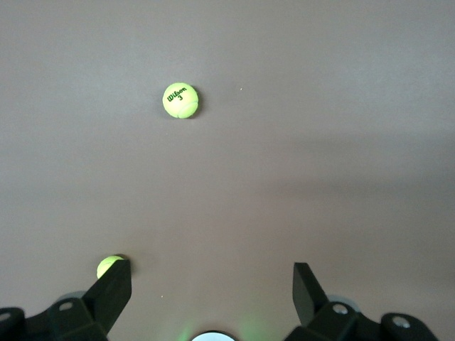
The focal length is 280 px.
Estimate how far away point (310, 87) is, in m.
0.558
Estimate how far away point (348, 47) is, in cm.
54.0
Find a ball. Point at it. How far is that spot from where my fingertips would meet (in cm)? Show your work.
Where the fingertips would meet: at (212, 277), depth ≈ 16.4 cm
Ball: at (180, 101), depth ≈ 51.0 cm
Ahead = object depth - fingertip depth = 51.0 - 16.4 = 34.6 cm
Right of the fingertips ≈ -8.0 cm
Down from the fingertips ≈ -19.6 cm
Distance = √(ahead² + right² + down²) = √(34.6² + (-8.0)² + (-19.6)²) = 40.6 cm
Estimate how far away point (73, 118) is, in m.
0.586
